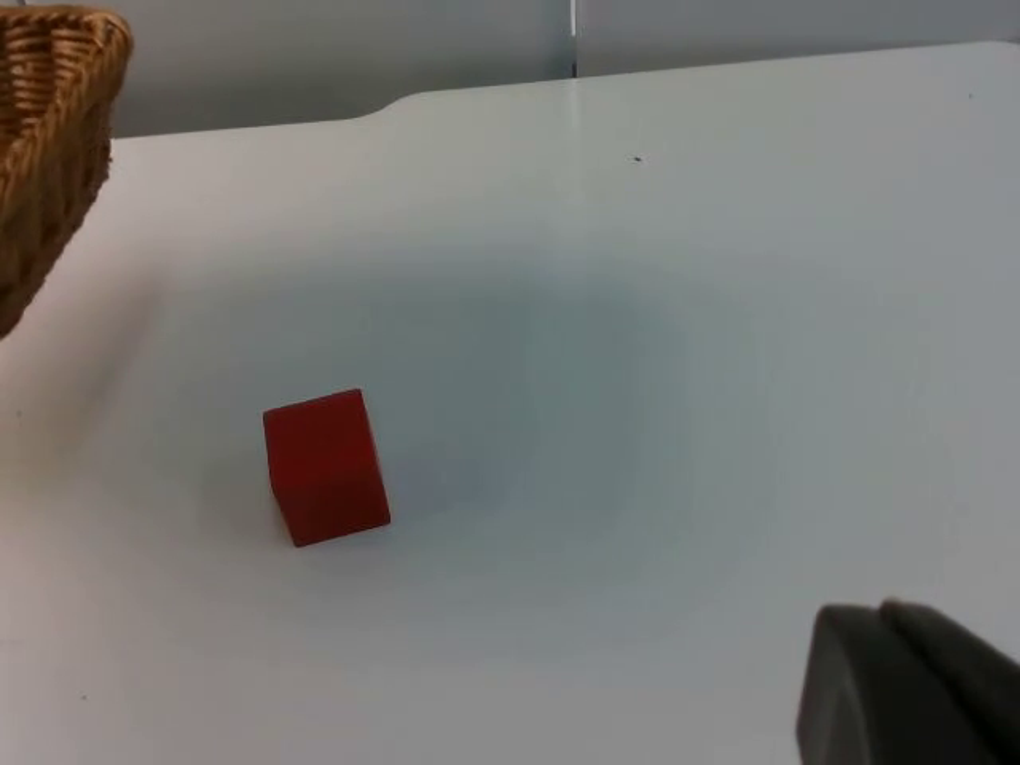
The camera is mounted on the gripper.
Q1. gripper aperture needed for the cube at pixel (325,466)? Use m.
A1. About 0.049 meters, judging by the image.

